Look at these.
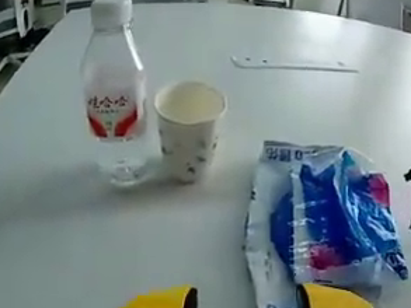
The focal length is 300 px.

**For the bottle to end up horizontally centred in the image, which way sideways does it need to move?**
right

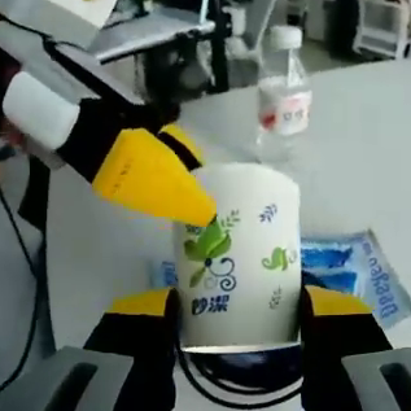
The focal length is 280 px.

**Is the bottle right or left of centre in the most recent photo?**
right

